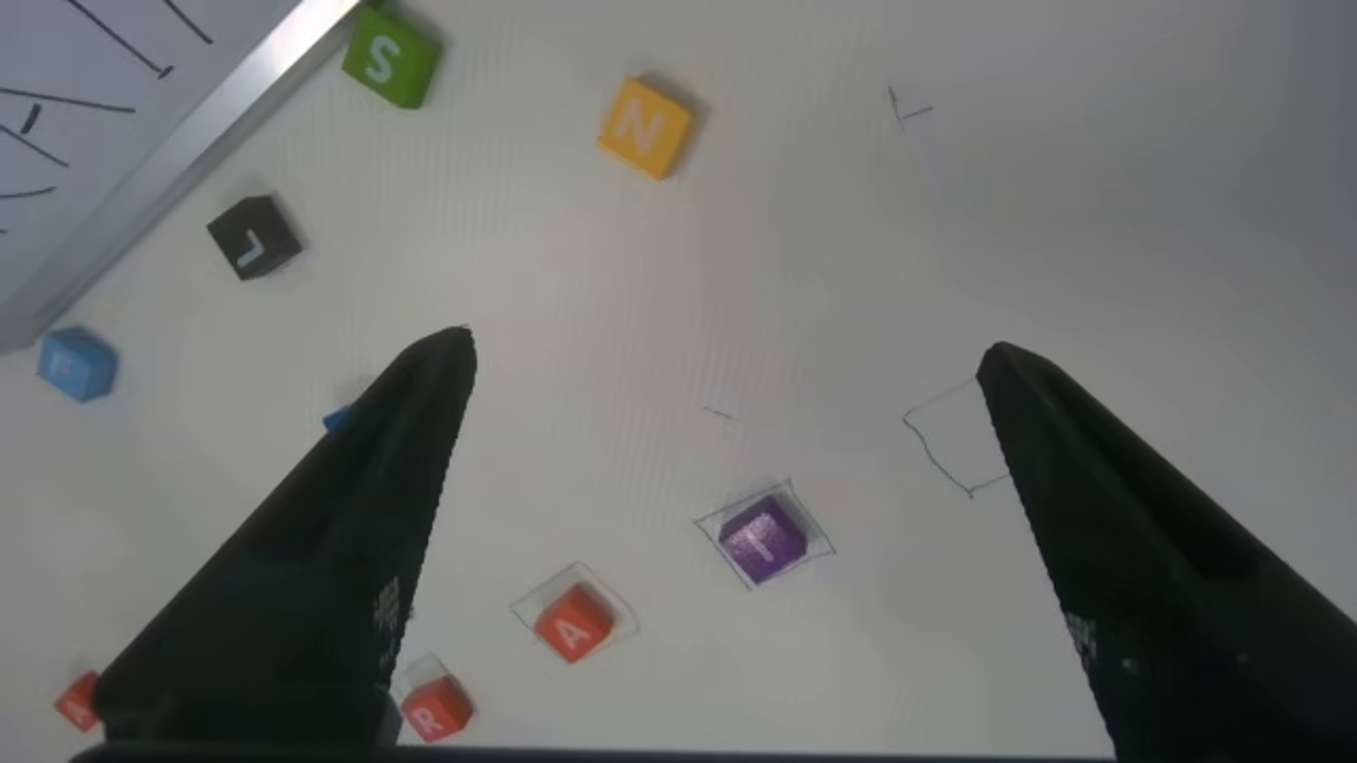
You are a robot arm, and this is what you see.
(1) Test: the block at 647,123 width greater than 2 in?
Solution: No.
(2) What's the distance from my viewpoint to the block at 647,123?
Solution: The block at 647,123 appears at a camera distance of 26.7 cm.
